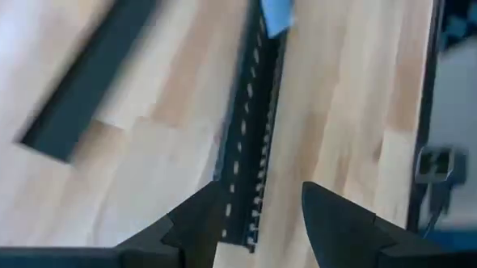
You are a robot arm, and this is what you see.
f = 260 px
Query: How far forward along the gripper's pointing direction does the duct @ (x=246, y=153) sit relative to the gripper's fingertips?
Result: Still 19.4 cm.
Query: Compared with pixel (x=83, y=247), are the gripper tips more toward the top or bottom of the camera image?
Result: The gripper tips are nearer the top of the camera image than pixel (x=83, y=247).
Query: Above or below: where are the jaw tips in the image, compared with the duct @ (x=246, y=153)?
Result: In the image, the jaw tips are below the duct @ (x=246, y=153).
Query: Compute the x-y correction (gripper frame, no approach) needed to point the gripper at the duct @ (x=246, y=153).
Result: The gripper should go 0.2 cm right and 5.7 cm down.
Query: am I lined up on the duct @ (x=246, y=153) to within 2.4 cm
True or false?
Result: False.
